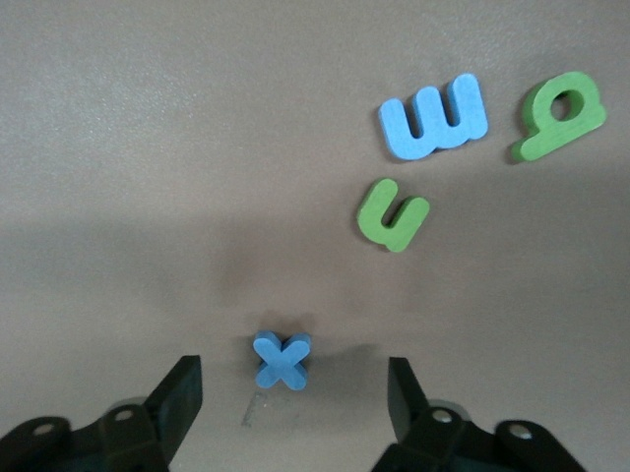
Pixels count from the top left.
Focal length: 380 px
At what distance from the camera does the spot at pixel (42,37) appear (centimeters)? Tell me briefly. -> 14.4 cm.
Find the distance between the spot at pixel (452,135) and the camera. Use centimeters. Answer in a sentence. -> It's about 14.1 cm away.
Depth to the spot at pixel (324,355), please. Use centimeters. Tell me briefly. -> 17.0 cm, roughly.
